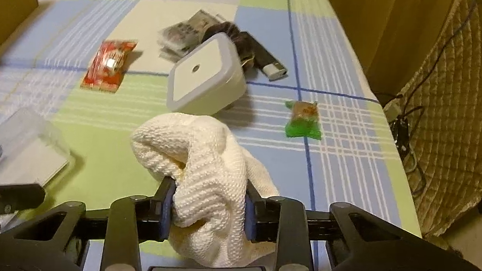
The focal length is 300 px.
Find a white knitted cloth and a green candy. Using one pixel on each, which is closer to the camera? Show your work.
White knitted cloth: pixel (203, 157), depth ~ 12.5 cm
Green candy: pixel (303, 120), depth ~ 24.1 cm
Depths: 12.5 < 24.1
Closer: white knitted cloth
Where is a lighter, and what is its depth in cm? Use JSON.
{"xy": [267, 62], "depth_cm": 30.1}
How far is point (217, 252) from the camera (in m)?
0.121
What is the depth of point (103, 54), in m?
0.291
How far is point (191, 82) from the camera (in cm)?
23.6
